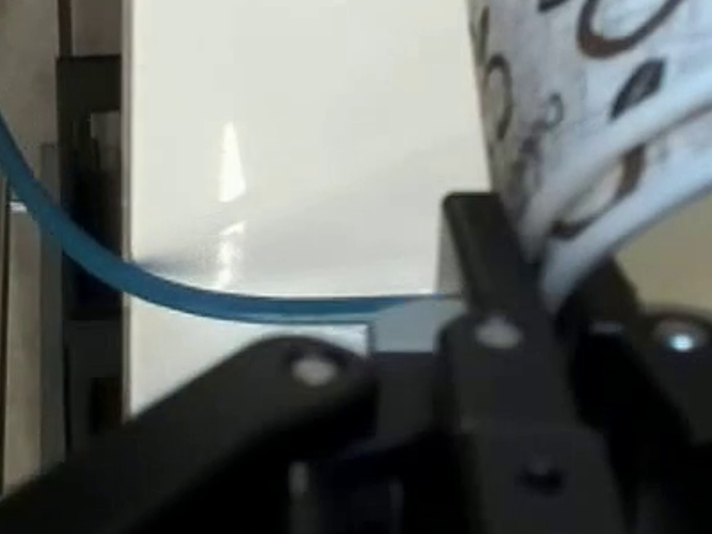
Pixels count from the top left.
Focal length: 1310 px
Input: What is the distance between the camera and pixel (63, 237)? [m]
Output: The camera is 0.415 metres from pixel (63, 237).
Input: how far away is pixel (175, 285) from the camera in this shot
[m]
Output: I'd estimate 0.404 metres.
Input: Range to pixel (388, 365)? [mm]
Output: Pixel (388, 365) sits about 133 millimetres away.
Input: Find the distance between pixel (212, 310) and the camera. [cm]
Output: 40.7 centimetres from the camera.
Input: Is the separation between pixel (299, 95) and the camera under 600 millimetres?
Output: Yes
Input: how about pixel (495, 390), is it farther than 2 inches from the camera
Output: Yes
